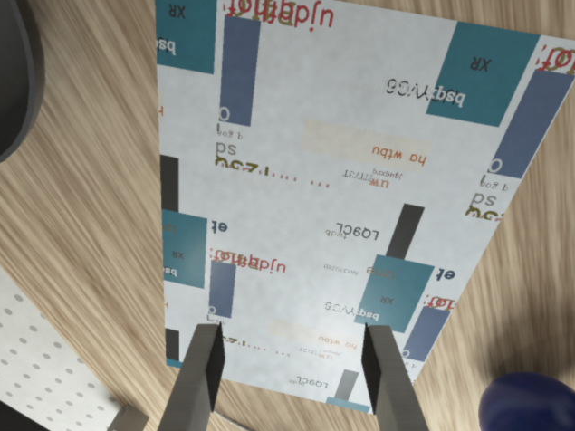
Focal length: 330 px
In this image, the depth of the cube at x=129, y=420 is roughly 33.0 cm.
The depth of the spot at x=444, y=206 is 19.5 cm.
Ranking the spot at x=500, y=258 and the spot at x=33, y=397 by depth, the farther comes out as the spot at x=33, y=397.
Of the pair the spot at x=41, y=348 and the ball at x=527, y=405, the one farther out is the spot at x=41, y=348.
Comparing how far the spot at x=497, y=173 and the spot at x=43, y=417 are from the camera, the farther is the spot at x=43, y=417.
Along the camera's viewing axis, the spot at x=565, y=336 is 22.5 cm out.
